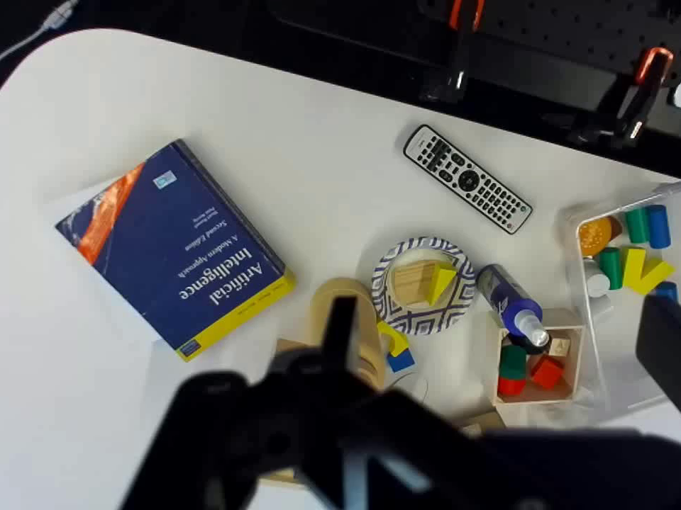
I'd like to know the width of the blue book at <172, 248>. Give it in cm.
Something like 24.1 cm.

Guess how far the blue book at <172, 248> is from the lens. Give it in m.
The depth is 0.673 m.

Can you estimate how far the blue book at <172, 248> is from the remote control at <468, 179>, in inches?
Just about 15.9 in.

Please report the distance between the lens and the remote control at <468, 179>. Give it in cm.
72.1 cm from the camera.

